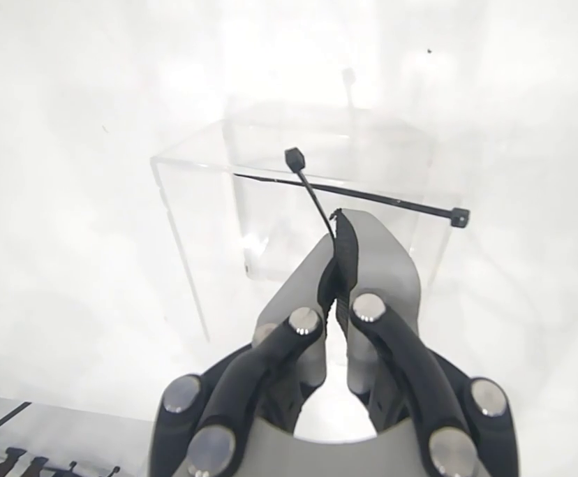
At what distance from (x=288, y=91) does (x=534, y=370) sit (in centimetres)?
20.4

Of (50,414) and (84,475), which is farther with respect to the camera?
(84,475)

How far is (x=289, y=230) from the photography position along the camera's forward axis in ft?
0.528

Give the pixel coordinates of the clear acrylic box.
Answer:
[192, 223]

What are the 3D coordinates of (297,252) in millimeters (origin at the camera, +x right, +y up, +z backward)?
(6, -7, -169)

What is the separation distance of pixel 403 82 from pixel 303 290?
0.080 m

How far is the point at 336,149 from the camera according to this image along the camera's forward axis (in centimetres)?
12.7

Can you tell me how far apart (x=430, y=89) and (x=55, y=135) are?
164mm

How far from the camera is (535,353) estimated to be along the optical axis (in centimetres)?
15.3

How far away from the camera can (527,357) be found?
0.157 m

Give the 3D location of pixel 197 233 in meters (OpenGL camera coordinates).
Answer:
(-0.046, 0.003, -0.183)

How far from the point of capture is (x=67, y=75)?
5.64 inches

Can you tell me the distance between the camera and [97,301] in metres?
0.257

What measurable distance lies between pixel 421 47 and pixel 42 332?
349 millimetres

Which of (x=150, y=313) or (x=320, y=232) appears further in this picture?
(x=150, y=313)

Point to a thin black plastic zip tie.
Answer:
(313, 189)

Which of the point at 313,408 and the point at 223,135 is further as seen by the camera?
the point at 313,408

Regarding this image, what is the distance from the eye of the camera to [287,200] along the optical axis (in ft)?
0.492

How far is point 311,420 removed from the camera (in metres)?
0.277
